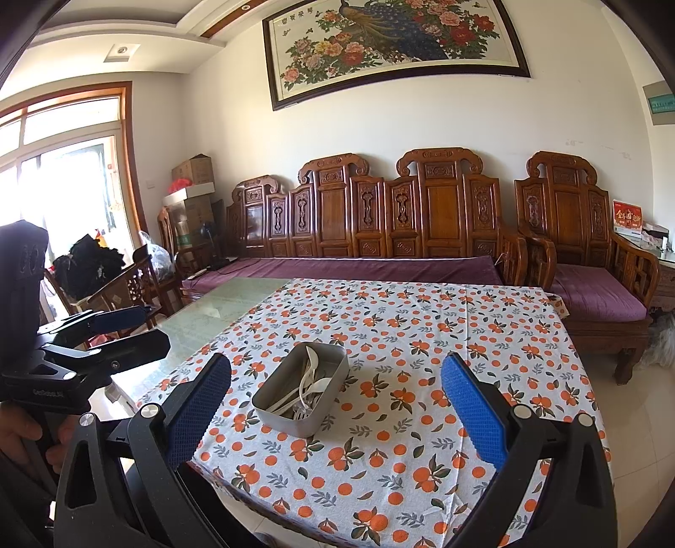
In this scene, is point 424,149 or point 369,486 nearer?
point 369,486

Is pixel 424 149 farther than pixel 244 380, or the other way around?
pixel 424 149

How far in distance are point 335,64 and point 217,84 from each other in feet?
4.013

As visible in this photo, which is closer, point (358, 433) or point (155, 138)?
point (358, 433)

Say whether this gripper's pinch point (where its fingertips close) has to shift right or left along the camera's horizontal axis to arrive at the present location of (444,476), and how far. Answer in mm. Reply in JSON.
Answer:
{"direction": "right", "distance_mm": 156}

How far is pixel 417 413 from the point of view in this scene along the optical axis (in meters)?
0.404

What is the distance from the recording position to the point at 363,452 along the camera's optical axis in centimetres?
35.0

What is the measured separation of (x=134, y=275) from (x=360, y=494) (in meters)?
1.481

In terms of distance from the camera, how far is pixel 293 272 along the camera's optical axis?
156.0 centimetres

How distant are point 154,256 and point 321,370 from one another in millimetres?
1953

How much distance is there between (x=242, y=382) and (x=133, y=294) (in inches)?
43.61

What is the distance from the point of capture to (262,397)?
447 millimetres

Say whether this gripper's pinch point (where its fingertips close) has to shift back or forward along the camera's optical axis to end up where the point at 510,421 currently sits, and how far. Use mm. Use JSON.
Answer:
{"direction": "back", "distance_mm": 65}

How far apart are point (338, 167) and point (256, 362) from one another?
1.399m

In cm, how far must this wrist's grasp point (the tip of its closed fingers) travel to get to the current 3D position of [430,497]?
31.3

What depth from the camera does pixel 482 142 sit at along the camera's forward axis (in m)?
1.188

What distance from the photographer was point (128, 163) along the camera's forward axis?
5.145 ft

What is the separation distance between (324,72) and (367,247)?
4.236 feet

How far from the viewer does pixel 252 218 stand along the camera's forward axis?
202.9 centimetres

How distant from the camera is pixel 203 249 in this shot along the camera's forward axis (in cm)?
194.3

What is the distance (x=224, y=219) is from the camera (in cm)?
217.0

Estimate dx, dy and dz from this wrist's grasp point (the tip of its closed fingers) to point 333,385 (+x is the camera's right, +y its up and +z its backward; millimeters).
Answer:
(-5, -152, -331)

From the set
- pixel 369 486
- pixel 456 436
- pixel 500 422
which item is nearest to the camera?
pixel 500 422

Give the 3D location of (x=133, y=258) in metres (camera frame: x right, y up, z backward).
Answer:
(-1.092, 0.140, -1.083)

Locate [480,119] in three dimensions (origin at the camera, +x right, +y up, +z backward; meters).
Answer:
(0.854, 0.979, -1.130)

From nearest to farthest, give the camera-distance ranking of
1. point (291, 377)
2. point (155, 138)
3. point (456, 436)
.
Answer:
point (456, 436) → point (291, 377) → point (155, 138)

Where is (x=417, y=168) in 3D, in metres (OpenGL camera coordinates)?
(0.485, 0.692, -1.393)
